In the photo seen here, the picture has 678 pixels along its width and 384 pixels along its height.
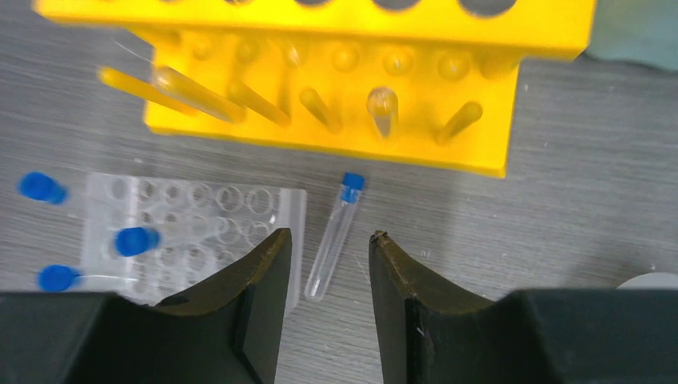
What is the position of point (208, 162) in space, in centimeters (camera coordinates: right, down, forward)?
(-8.8, -2.3, 23.9)

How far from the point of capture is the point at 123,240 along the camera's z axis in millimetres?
150

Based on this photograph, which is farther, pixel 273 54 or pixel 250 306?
pixel 273 54

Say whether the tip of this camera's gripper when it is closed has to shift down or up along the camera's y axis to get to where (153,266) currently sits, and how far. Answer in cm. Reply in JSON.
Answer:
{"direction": "down", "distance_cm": 2.7}

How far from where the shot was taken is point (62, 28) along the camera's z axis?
262 mm

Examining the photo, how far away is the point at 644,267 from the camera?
0.19m

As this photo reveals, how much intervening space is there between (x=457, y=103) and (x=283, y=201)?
116mm

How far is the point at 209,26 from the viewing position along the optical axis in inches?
5.69

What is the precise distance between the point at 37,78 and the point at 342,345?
305 mm

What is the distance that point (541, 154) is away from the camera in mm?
201

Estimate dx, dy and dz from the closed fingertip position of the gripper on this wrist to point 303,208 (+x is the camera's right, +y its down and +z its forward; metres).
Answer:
(-0.017, -0.010, 0.075)

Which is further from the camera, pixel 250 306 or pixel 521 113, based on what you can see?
pixel 521 113

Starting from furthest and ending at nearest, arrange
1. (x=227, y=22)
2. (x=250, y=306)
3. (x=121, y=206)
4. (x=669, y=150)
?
(x=121, y=206) > (x=669, y=150) > (x=227, y=22) > (x=250, y=306)

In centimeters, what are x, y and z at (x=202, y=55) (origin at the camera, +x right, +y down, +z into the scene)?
(-8.6, -9.2, 22.5)

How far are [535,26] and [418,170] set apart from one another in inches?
4.19

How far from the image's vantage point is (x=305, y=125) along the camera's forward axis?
0.21 metres

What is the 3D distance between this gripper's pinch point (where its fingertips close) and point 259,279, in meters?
0.06

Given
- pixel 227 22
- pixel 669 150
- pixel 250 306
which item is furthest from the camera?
pixel 669 150

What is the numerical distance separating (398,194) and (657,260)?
0.481 feet

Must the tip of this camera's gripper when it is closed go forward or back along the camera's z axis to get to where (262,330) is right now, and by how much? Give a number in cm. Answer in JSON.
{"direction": "back", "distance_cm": 5.8}

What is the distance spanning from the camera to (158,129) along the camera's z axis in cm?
23.7

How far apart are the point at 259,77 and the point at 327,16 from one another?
0.10 metres

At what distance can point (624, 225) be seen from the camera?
193mm

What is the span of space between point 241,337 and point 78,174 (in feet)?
0.85

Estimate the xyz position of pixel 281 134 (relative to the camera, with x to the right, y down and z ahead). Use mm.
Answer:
(-33, -38, 216)

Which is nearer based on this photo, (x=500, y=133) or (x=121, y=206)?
(x=500, y=133)

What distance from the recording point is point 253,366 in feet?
0.26
